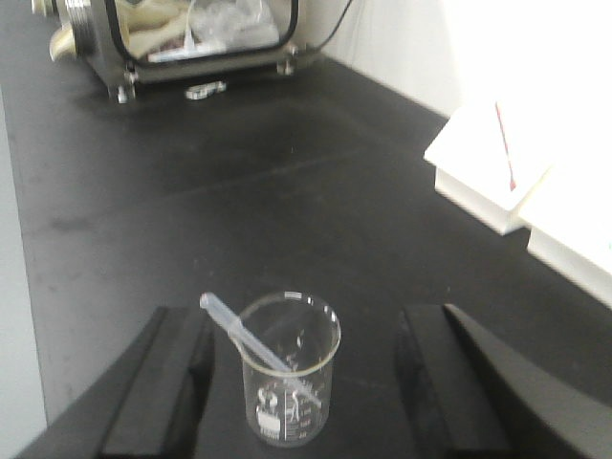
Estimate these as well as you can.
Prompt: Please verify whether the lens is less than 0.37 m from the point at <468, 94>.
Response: No.

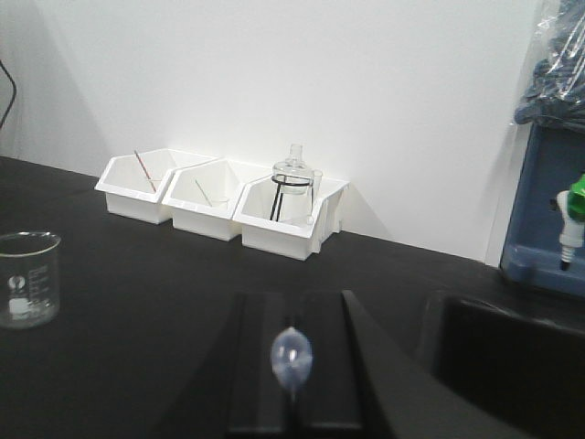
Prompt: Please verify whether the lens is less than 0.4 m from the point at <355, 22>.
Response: No.

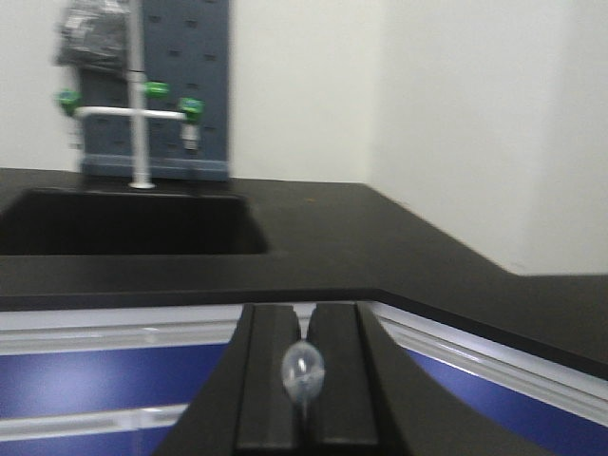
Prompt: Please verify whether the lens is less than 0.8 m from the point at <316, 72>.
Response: No.

